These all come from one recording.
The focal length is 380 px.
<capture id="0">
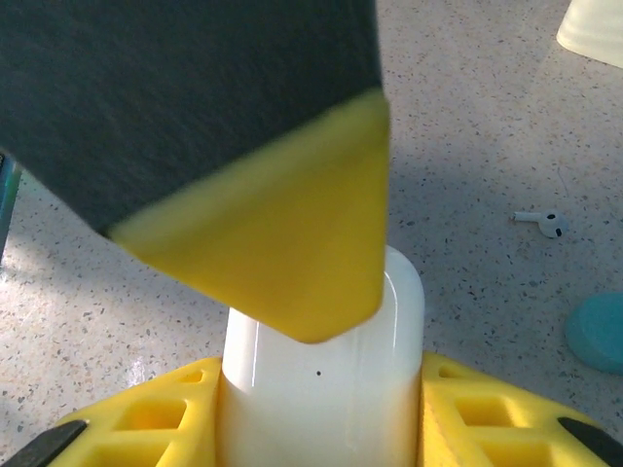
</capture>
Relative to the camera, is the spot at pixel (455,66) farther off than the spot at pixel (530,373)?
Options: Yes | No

Yes

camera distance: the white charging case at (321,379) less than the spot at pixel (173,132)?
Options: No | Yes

No

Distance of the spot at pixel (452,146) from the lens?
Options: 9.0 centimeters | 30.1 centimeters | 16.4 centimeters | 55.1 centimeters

30.1 centimeters

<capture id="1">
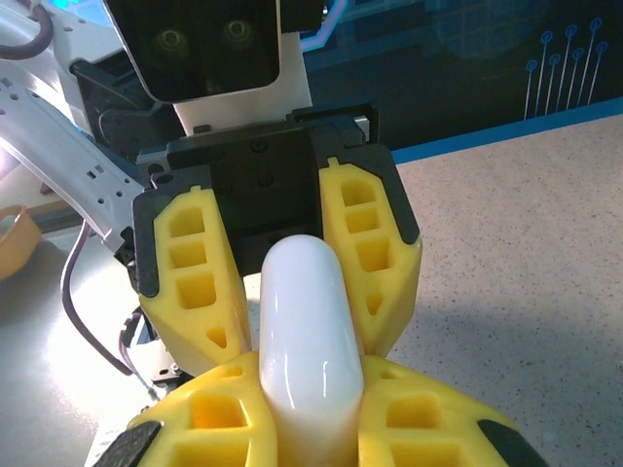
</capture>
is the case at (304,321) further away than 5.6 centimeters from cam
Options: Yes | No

Yes

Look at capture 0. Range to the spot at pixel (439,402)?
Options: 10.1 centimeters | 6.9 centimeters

6.9 centimeters

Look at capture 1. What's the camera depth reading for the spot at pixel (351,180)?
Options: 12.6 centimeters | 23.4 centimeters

12.6 centimeters

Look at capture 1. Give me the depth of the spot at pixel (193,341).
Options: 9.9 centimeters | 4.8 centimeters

9.9 centimeters

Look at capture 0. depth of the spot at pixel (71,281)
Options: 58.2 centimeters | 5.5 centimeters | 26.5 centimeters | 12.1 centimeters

26.5 centimeters

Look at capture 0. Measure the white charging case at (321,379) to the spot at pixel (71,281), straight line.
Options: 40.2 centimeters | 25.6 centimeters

25.6 centimeters

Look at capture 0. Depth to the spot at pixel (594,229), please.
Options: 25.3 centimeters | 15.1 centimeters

25.3 centimeters

